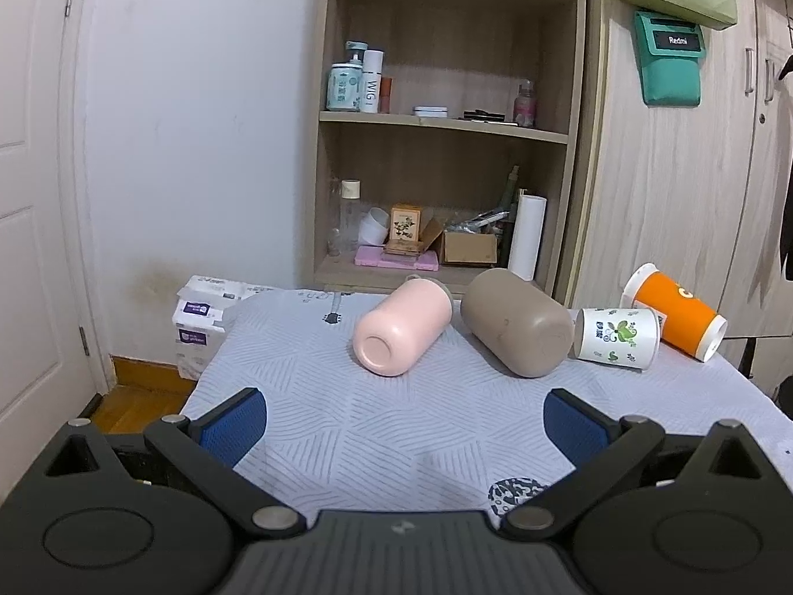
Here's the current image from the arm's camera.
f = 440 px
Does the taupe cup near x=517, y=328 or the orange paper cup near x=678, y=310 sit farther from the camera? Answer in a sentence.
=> That's the orange paper cup.
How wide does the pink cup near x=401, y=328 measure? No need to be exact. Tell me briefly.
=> Probably around 6 cm.
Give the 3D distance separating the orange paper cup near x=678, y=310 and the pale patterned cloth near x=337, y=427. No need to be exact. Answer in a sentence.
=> My estimate is 41 cm.
